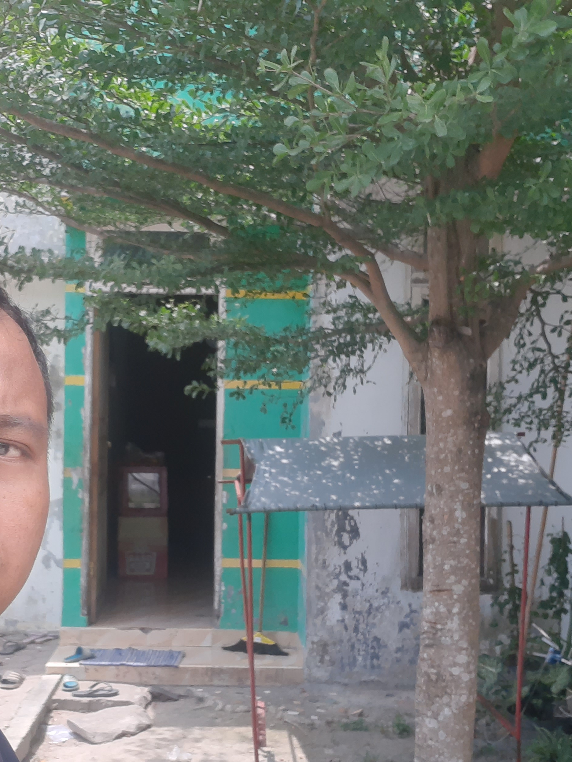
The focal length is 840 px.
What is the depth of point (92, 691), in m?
4.557
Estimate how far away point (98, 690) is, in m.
4.557
